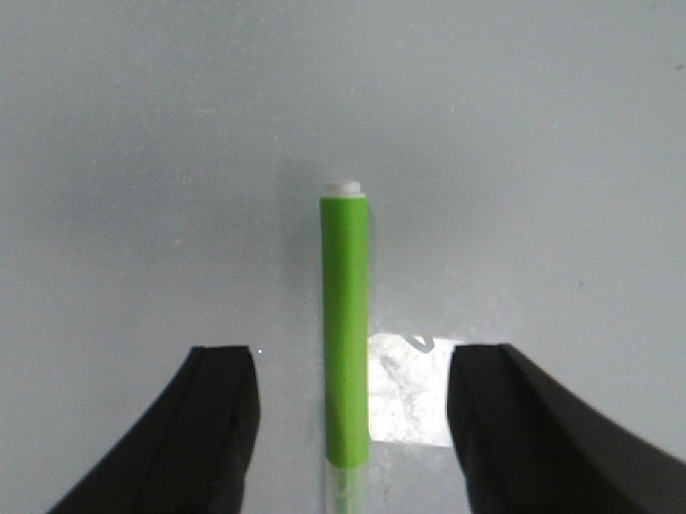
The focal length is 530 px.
In this picture, how far from the camera is point (274, 336)?
Roughly 18.9 centimetres
In this picture, how far from the camera is point (485, 86)?
Roughly 18.4 centimetres
In this picture, how far from the camera is point (48, 350)?
Roughly 18.7 centimetres
In this picture, how far from the camera is point (185, 148)?
Roughly 18.3 centimetres
In this picture, how far from the camera is point (344, 312)?
Roughly 17.9 centimetres
